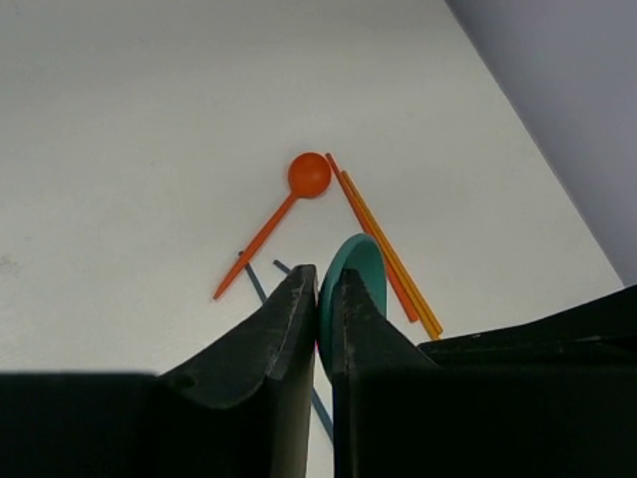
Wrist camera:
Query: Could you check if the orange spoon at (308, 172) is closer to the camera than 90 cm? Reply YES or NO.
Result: YES.
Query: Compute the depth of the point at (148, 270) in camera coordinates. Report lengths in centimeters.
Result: 43.8
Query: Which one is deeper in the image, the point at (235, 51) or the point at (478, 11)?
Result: point at (478, 11)
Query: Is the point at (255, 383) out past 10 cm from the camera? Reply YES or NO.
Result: NO.
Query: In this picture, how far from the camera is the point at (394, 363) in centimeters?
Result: 8.2
